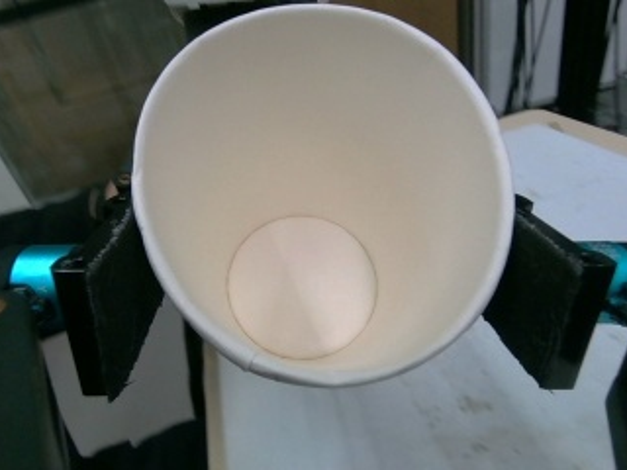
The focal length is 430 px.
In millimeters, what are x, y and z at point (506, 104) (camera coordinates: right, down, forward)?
(585, -398, 1347)

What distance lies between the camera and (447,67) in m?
0.094

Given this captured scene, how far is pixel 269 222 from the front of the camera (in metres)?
0.149

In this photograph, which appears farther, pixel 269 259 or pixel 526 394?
pixel 526 394

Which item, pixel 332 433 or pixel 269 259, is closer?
pixel 269 259

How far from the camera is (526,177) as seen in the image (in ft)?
1.773

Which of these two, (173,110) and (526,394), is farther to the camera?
(526,394)

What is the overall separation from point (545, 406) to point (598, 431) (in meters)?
0.029

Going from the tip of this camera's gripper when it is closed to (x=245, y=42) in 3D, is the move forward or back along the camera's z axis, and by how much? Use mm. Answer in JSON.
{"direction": "back", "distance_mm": 19}

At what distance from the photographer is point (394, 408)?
0.307 meters

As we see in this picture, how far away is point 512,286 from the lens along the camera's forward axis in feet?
0.310

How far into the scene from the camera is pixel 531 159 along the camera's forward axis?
0.576 metres

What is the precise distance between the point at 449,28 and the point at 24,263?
2073mm

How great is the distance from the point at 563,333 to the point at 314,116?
0.255ft

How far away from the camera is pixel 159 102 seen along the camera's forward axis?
8.6 cm

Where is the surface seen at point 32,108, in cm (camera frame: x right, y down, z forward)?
(-141.2, -63.6, 201.0)

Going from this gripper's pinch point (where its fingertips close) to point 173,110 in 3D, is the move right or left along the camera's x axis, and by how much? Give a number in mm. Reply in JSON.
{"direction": "left", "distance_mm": 29}

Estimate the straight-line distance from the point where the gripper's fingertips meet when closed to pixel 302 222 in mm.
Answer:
41

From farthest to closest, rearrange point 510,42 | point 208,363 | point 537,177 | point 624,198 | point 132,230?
point 510,42, point 537,177, point 624,198, point 208,363, point 132,230

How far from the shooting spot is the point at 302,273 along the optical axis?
14.0cm

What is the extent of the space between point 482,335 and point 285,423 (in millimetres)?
169

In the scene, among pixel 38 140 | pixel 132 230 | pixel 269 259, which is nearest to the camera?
pixel 132 230

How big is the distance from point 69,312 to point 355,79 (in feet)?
0.270

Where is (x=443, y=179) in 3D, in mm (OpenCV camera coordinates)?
(30, -13, 103)

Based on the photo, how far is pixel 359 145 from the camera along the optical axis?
12.2 centimetres

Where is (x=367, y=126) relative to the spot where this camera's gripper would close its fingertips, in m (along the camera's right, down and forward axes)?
(0.015, -0.038, 0.003)

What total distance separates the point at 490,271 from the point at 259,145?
70mm
